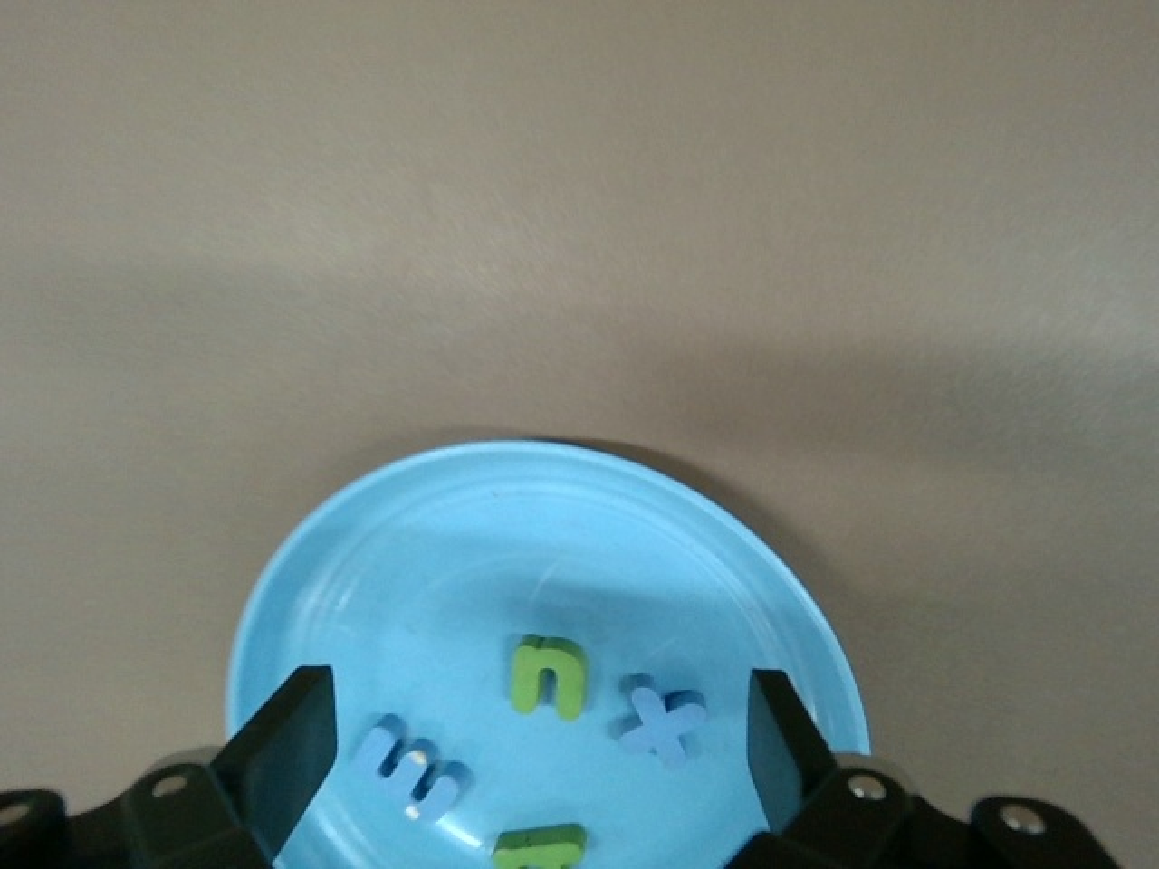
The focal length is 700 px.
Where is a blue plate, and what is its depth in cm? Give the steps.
Position in the image: (464, 551)
Edges: (234, 655), (842, 655)
Span in the image = 842 - 234 = 608 px
Actual span: about 18.5 cm
Distance from the camera = focal length * actual span / span in the image = 700 * 18.5 / 608 = 21.3 cm
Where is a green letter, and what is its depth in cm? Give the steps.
Position in the image: (540, 652)
Edges: (514, 673), (585, 682)
Span in the image = sqrt((585 - 514)^2 + (682 - 673)^2) = 72 px
Actual span: about 2.3 cm
Distance from the camera = focal length * actual span / span in the image = 700 * 2.3 / 72 = 22.4 cm
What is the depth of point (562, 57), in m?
0.20
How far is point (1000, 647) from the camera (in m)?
0.21
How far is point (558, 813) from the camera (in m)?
0.24
